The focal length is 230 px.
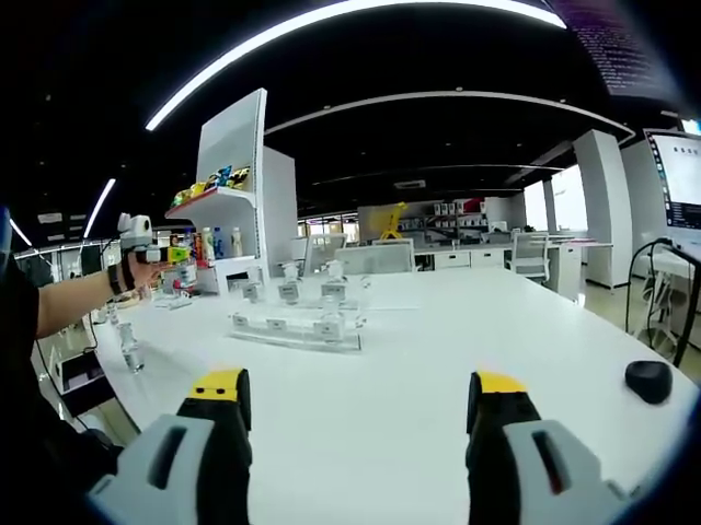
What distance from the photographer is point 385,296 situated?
2.533ft

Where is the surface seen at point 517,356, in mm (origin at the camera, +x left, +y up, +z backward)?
(-253, -147, -284)

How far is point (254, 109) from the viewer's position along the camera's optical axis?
118.6cm

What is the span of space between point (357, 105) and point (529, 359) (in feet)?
10.599

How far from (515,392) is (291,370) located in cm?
34.0

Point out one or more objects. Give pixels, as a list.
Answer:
- clear rack [298,324]

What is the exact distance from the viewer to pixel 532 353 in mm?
274

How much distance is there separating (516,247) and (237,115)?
2849 mm

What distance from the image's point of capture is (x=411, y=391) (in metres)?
0.263

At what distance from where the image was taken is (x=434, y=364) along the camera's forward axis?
0.319 m

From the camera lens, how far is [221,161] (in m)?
1.313

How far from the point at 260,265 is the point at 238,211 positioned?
0.364 metres

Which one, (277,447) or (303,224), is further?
(303,224)

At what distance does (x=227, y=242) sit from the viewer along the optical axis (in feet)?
4.123

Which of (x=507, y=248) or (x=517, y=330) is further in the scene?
(x=507, y=248)

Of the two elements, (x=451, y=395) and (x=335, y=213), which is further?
(x=335, y=213)

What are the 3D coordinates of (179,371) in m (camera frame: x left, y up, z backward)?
(0.327, -0.196, -0.291)

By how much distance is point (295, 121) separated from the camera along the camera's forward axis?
2.741m
